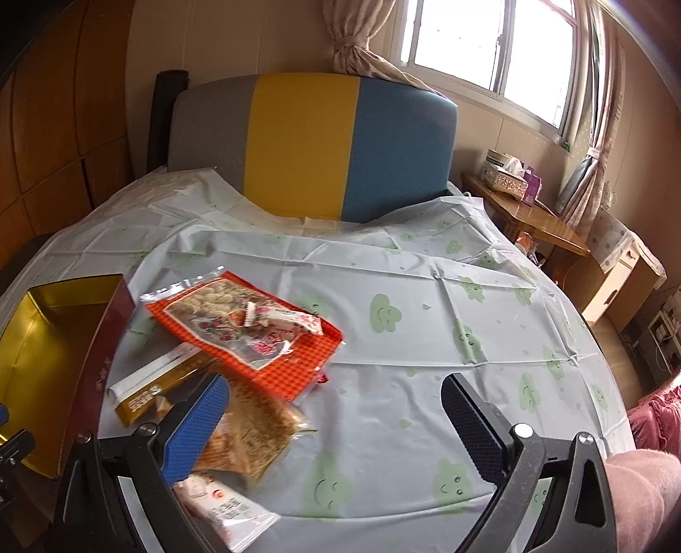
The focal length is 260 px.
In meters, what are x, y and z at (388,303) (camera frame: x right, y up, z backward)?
(0.077, -0.009, -0.365)

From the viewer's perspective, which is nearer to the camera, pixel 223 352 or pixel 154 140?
pixel 223 352

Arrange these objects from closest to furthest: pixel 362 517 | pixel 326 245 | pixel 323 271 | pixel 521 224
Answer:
pixel 362 517 → pixel 323 271 → pixel 326 245 → pixel 521 224

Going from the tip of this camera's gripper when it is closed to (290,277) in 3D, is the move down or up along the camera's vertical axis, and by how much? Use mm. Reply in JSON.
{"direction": "up", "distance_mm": 65}

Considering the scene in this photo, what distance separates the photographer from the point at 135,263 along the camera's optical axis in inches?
13.91

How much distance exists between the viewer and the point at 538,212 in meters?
0.86

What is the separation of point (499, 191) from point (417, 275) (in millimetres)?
844

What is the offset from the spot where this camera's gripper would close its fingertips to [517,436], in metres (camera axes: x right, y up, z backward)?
(0.055, -0.007, 0.072)

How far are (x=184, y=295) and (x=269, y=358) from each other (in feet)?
0.45

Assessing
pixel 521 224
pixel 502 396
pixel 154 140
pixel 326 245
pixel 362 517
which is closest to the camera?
pixel 362 517

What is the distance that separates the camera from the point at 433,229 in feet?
2.44

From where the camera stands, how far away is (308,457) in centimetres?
20.4

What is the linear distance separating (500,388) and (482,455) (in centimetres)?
27.3

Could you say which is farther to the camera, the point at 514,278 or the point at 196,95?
the point at 196,95

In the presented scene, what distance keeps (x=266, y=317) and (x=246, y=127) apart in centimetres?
83.7

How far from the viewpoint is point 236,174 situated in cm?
84.6

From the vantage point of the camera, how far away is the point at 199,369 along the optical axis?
0.23 m

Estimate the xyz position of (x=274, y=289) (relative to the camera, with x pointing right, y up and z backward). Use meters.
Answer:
(-0.082, 0.010, -0.354)

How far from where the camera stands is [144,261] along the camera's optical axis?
342mm

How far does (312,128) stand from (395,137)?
0.949ft

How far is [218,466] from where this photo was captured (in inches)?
6.40

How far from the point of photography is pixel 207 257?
0.37 m

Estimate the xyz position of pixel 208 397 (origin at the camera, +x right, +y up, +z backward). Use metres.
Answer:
(-0.049, -0.039, -0.088)

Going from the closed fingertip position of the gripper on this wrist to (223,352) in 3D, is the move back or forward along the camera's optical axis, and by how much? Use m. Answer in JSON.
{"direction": "forward", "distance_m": 0.089}

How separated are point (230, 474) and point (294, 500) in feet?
0.20

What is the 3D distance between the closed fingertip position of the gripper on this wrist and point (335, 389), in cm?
14.4
